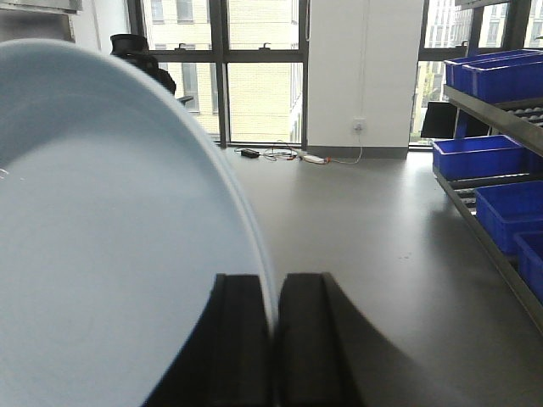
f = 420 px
Depth reading at the grey floor at 381,238 in centimetres? Tell me briefly. (Use "unknown" if it's out of view.) Answer: About 235.3 cm from the camera.
Find the pale blue plate. Give the pixel, then the depth in centimetres. (Use "unknown" if it's out of view.) Answer: 110,212, 15.8 cm
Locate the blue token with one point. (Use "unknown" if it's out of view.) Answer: unknown
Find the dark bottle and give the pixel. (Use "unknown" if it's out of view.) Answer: unknown
